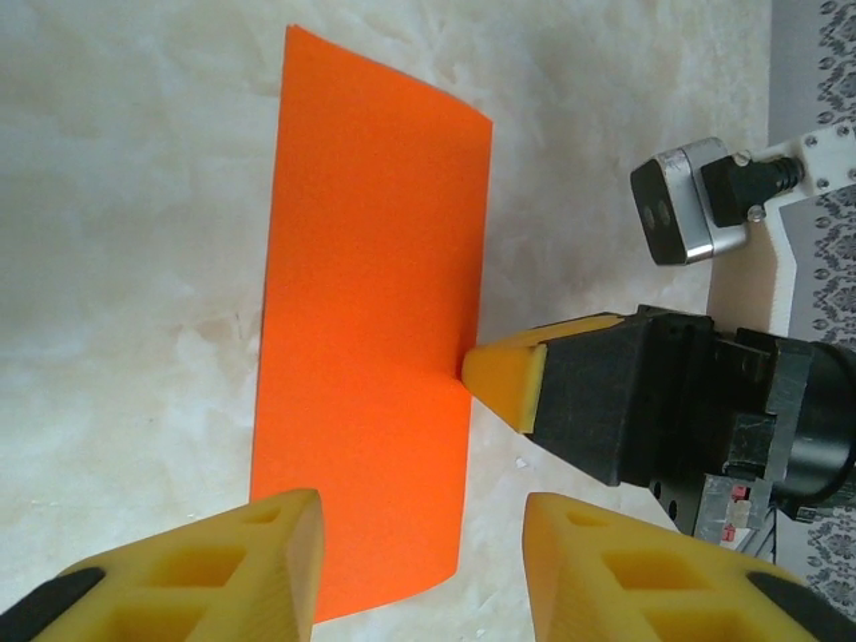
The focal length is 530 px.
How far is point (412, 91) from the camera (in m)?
0.204
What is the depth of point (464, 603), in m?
0.238
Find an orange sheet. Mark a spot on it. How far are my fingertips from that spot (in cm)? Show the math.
Where the fingertips would meet: at (423, 517), depth ≈ 9.4 cm
Orange sheet: at (384, 159), depth ≈ 19.5 cm
Forward = object depth - fingertip depth = 19.5 - 9.4 = 10.1 cm
Right of the fingertips ≈ -1.4 cm
Down from the fingertips ≈ -9.6 cm
Straight-line distance = √(forward² + right² + down²) = √(10.1² + (-1.4)² + (-9.6)²) = 14.0 cm
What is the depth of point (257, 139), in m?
0.160
